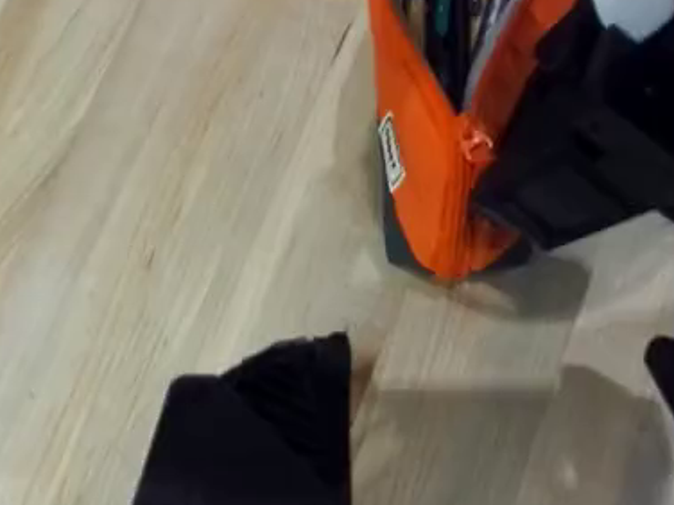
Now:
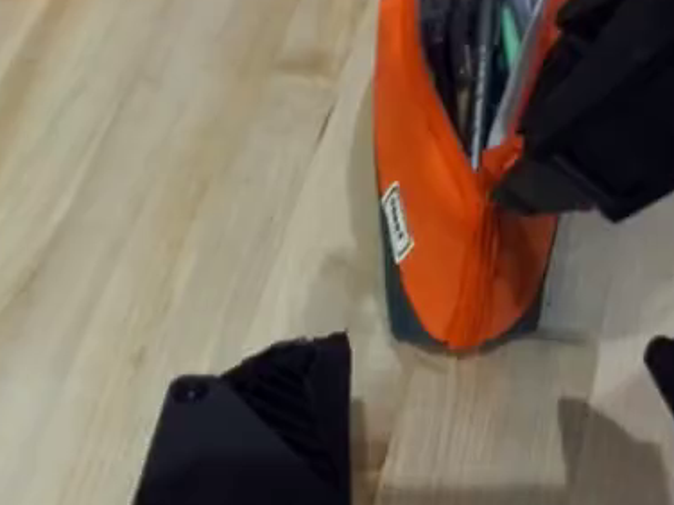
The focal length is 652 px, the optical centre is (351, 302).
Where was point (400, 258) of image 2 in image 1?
[393, 187]
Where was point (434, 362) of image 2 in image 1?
[423, 287]
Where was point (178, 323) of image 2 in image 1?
[187, 230]
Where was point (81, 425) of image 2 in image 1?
[95, 318]
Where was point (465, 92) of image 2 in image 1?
[481, 19]
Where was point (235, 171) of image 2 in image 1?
[250, 83]
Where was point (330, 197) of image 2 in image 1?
[340, 117]
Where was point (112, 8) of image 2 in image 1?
out of view
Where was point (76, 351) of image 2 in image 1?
[91, 250]
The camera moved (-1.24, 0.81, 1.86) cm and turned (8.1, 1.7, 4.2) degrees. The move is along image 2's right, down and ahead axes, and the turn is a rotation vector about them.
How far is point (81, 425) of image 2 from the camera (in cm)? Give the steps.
Same point in image 1: (95, 318)
Lens distortion: small
Without the rotation = (95, 318) rotated by (-8.1, -1.7, -4.2) degrees = (73, 432)
Shift in x = 73 - 81 = -8 px, too small to triangulate
Depth ~ 35.1 cm
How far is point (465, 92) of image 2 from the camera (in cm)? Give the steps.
Same point in image 1: (481, 19)
Lens distortion: small
Without the rotation = (481, 19) rotated by (-8.1, -1.7, -4.2) degrees = (438, 116)
Shift in x = 438 - 465 = -27 px
Pixels from centre = 438 - 351 = 87 px
Depth = (focal length * move right - pixels from centre * move ahead) / shift = (652 * (-1.24) - 87 * 1.86) / (-27) = (-808.48 - 161.82) / (-27) = -970.3 / (-27) = 35.9 cm
